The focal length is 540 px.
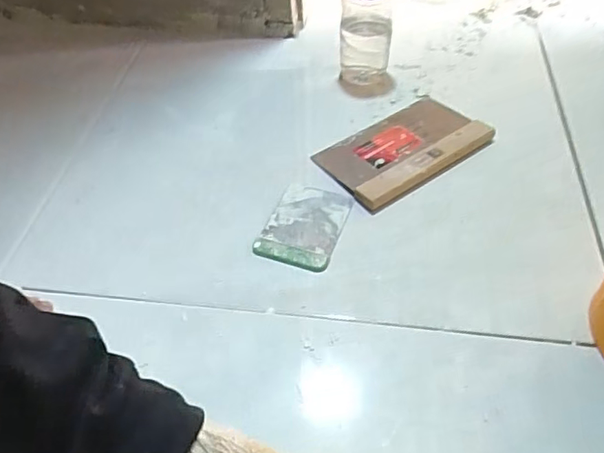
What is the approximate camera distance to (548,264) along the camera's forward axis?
1.741ft

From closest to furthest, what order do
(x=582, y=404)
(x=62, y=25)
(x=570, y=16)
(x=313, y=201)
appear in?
(x=582, y=404) < (x=313, y=201) < (x=570, y=16) < (x=62, y=25)

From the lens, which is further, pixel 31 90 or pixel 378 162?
pixel 31 90

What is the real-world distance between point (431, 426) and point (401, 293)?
0.420ft

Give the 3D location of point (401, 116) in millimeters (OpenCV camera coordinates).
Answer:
(127, -140, 690)

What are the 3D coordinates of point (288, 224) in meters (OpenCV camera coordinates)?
(-0.015, -0.002, 0.585)

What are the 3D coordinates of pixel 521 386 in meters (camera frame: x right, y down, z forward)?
(0.185, 0.135, 0.455)

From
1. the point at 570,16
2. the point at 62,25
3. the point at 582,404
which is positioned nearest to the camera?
the point at 582,404

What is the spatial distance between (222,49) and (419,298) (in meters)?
0.502

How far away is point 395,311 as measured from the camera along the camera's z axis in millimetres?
513

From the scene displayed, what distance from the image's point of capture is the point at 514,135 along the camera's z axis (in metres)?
0.644

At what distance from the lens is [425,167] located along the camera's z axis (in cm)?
61.8

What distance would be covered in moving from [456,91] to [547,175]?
0.609 feet

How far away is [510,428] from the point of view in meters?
0.436

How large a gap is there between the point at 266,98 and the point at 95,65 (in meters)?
0.304

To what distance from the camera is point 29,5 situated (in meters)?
0.891

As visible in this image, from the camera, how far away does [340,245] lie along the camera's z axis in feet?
1.847

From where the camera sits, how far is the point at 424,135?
2.161ft

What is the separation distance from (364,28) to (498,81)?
19.0 centimetres

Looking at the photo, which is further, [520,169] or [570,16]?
[570,16]

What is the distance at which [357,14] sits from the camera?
2.277 feet

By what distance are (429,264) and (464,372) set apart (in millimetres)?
117

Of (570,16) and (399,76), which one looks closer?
(399,76)
